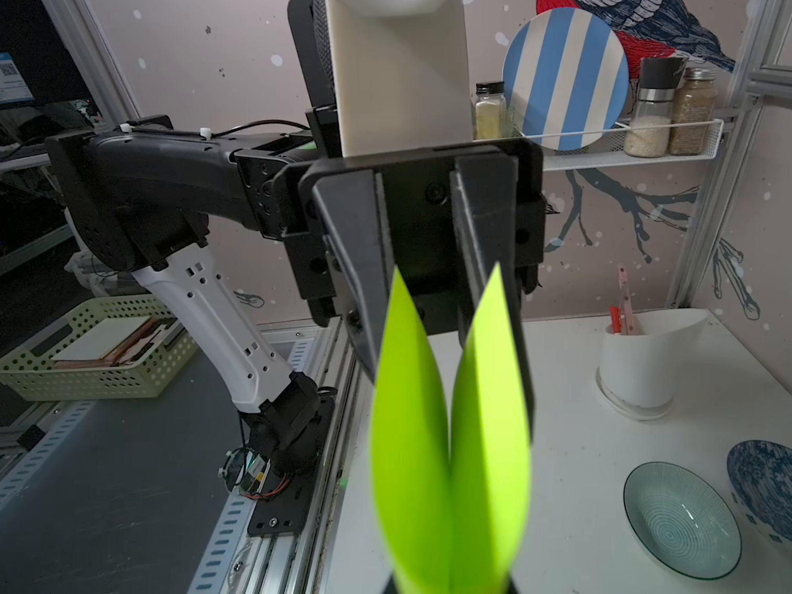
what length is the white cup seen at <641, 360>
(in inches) Measured along its longest side, the white cup seen at <641, 360> is about 6.4 in.
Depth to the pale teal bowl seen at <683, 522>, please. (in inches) The estimated depth of the pale teal bowl seen at <683, 522> from the camera is 16.3 in.
